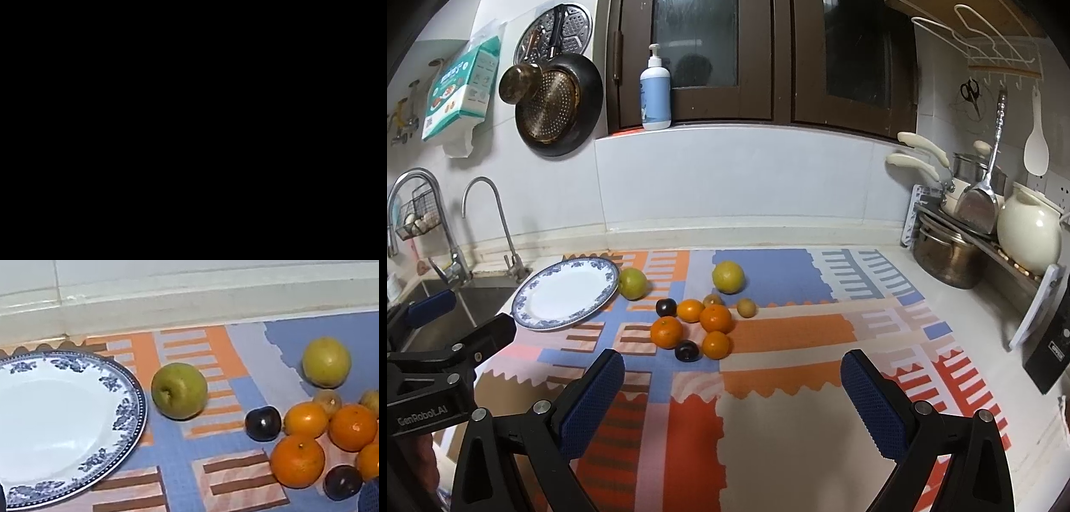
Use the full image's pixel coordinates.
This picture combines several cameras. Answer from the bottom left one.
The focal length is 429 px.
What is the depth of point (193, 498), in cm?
30.0
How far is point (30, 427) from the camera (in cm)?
36.4
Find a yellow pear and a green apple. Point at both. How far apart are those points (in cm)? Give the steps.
Yellow pear: pixel (325, 361), depth ≈ 39.2 cm
Green apple: pixel (179, 390), depth ≈ 35.7 cm
Difference in the image plane ≈ 14.0 cm
Depth difference = 39.2 - 35.7 = 3.5 cm
Distance = √(difference in the image plane² + depth difference²) = √(14.0² + 3.5²) = 14.4 cm
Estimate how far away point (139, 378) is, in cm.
43.3
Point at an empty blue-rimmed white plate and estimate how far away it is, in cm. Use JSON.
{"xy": [29, 481], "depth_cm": 30.5}
